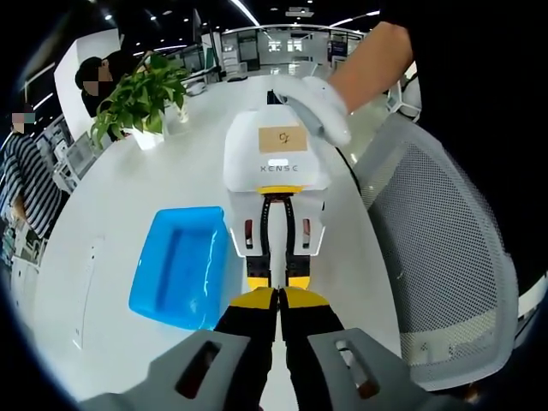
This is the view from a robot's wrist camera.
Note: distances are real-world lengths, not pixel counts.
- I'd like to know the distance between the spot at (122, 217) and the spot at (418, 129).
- 24.7 in
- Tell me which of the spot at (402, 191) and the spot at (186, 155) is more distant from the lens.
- the spot at (186, 155)
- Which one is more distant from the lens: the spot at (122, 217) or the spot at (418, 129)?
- the spot at (122, 217)
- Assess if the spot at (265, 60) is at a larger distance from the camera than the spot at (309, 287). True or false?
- true
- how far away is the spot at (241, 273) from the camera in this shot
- 9.2 in
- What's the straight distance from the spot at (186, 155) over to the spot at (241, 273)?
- 15.2 in
